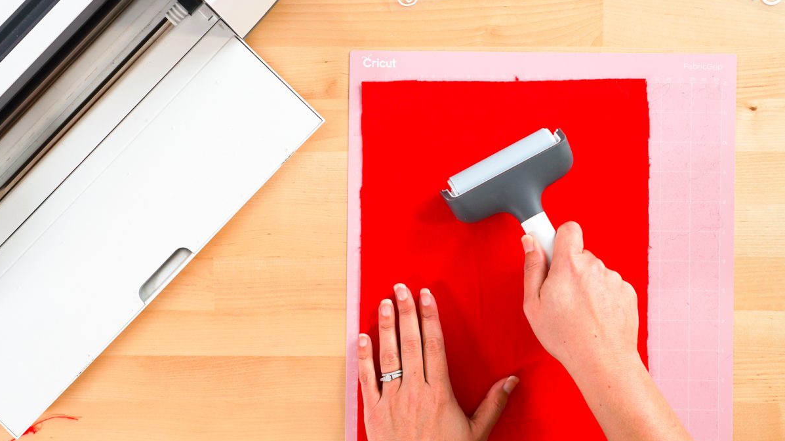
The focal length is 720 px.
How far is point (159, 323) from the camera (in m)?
0.622
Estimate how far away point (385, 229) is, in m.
0.619
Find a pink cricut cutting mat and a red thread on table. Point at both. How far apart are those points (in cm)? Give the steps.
Pink cricut cutting mat: pixel (672, 215), depth ≈ 62.0 cm
Red thread on table: pixel (25, 433), depth ≈ 62.2 cm
Difference across the image ≈ 58.5 cm
Depth difference = 62.2 − 62.0 = 0.2 cm
Straight-line distance = √(difference across the image² + depth difference²) = √(58.5² + 0.2²) = 58.5 cm
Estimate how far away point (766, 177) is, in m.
0.619
